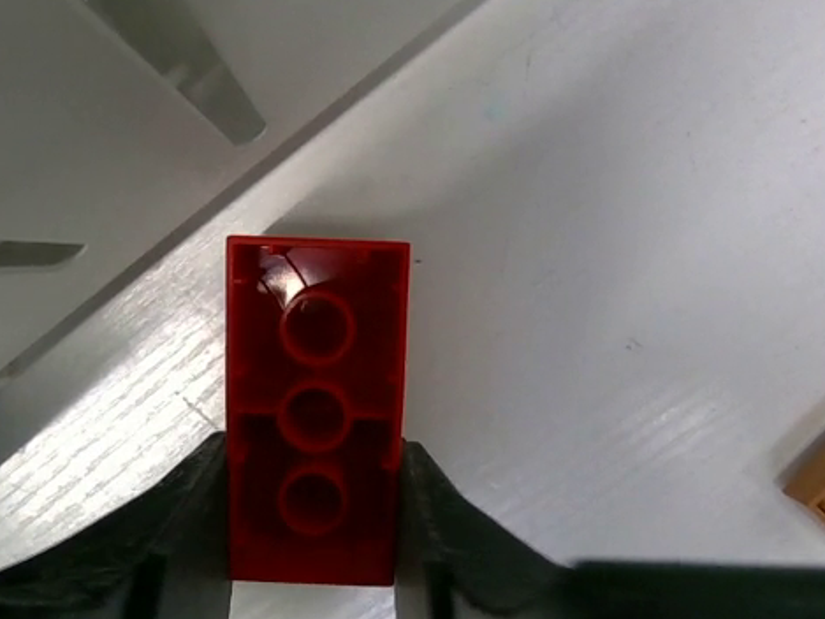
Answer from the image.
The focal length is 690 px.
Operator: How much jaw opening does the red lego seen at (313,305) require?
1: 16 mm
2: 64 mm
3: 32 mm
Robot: 3
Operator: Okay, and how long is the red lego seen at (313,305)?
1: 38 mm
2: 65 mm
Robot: 2
